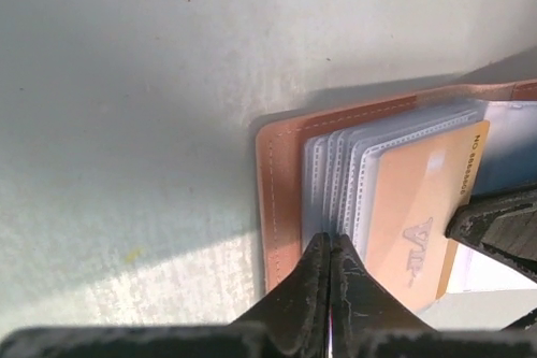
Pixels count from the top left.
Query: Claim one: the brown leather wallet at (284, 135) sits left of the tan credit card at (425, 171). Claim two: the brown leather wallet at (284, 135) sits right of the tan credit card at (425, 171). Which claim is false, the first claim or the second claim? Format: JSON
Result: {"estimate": "the second claim"}
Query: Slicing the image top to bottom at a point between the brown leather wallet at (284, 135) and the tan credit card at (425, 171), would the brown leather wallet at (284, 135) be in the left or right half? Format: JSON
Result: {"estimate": "left"}
